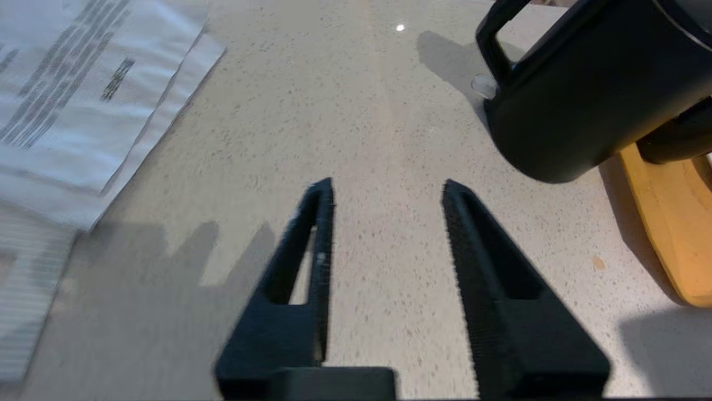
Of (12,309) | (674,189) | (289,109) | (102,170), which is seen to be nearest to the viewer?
(12,309)

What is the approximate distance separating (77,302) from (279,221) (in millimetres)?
148

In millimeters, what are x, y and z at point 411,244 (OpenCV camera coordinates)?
(48, 39, 323)

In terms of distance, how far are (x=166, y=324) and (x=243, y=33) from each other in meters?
0.28

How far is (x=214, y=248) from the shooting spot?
281mm

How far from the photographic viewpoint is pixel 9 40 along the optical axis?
299 mm

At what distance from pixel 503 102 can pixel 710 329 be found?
12.24 inches

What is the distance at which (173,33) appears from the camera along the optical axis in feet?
1.12

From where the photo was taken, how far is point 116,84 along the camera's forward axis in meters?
0.31

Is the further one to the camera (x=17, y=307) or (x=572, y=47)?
(x=572, y=47)

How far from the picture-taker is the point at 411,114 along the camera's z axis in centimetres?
37.9

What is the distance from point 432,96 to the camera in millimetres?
396

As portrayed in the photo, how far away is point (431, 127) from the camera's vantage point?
0.38m

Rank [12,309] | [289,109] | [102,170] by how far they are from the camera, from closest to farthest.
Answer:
[12,309], [102,170], [289,109]

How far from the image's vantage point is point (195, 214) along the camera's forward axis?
0.942 ft

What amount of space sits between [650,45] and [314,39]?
11.31 inches

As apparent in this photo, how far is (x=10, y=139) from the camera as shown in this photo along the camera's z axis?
0.27m

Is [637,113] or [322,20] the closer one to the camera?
[637,113]

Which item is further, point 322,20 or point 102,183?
point 322,20

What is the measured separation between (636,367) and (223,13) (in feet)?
1.71

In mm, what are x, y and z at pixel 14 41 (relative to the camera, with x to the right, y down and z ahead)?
(-280, -130, 299)

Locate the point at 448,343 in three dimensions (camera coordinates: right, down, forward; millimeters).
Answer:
(76, 117, 298)

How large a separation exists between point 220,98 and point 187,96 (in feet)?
0.09
